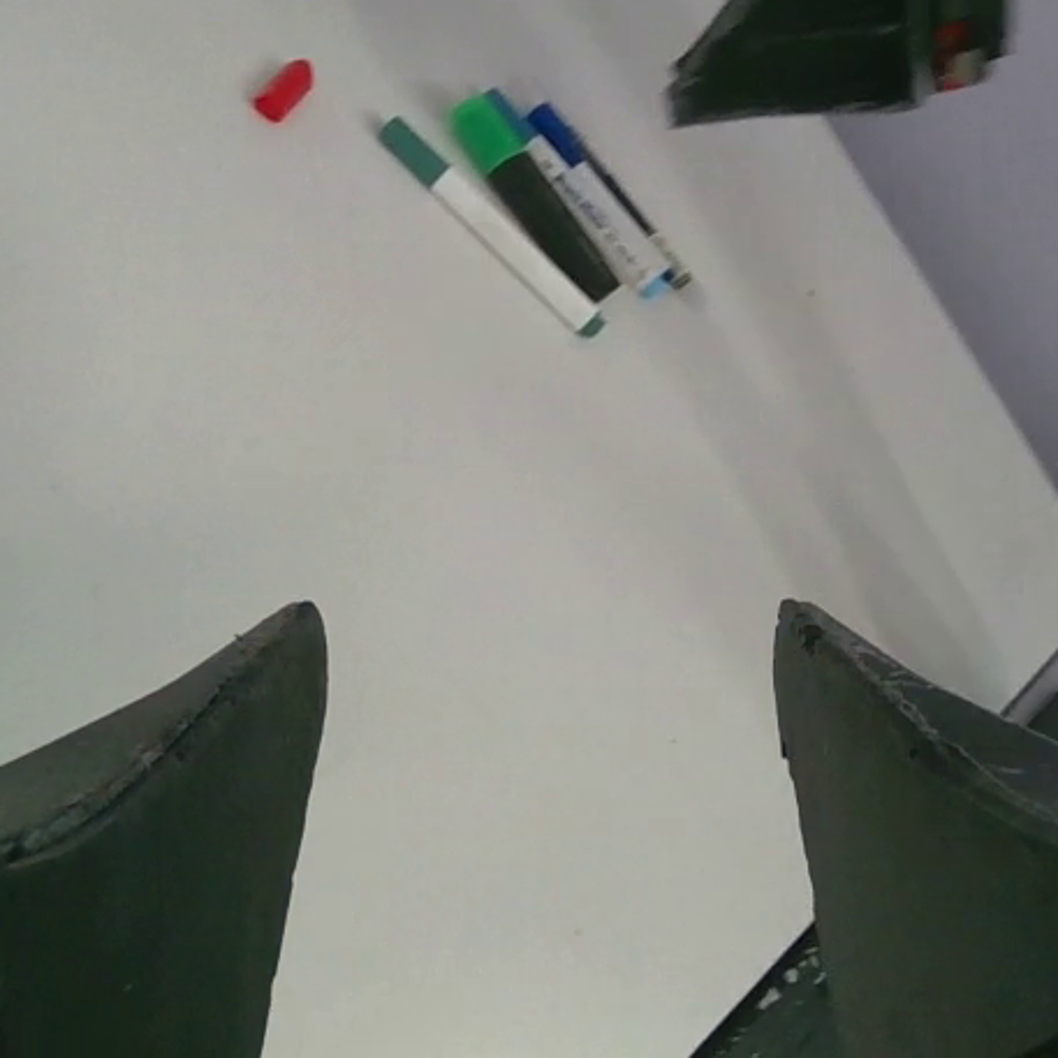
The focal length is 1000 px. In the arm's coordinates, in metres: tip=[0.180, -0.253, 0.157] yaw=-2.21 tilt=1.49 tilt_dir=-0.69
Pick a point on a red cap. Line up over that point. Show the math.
Red cap: at (285, 86)
Spot straight below the gripper: (203, 846)
Offset right in the image ≈ -0.031 m, after correcting for the viewing angle (in raw pixels, the point is right of the landing spot)
Offset up in the image ≈ 0.278 m
Image right, in the arm's axes = (cos(yaw), sin(yaw)) = (cos(-2.21), sin(-2.21)) = (-0.597, -0.803)
Image up, in the arm's axes = (-sin(yaw), cos(yaw)) = (0.803, -0.597)
Move = offset right × image right + offset up × image up = -0.031 × (-0.597, -0.803) + 0.278 × (0.803, -0.597) = (0.242, -0.141) m
Target = tip + move = (0.180, -0.253) + (0.242, -0.141) = (0.422, -0.394) m
Length of the move = √(0.242² + (-0.141)²) = 0.280 m
Lined up before the move (within 0.02 m)? 0.280 ≥ 0.02, so no
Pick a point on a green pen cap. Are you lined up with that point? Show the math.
Green pen cap: at (491, 142)
Spot straight below the gripper: (203, 846)
Offset right in the image ≈ 0.059 m
Offset up in the image ≈ 0.308 m
Image right, in the arm's axes = (cos(yaw), sin(yaw)) = (cos(-2.21), sin(-2.21)) = (-0.597, -0.803)
Image up, in the arm's axes = (-sin(yaw), cos(yaw)) = (0.803, -0.597)
Move = offset right × image right + offset up × image up = 0.059 × (-0.597, -0.803) + 0.308 × (0.803, -0.597) = (0.212, -0.231) m
Target = tip + move = (0.180, -0.253) + (0.212, -0.231) = (0.392, -0.484) m
Length of the move = √(0.212² + (-0.231)²) = 0.314 m
Lined up (within 0.02 m)? 0.314 ≥ 0.02, so no
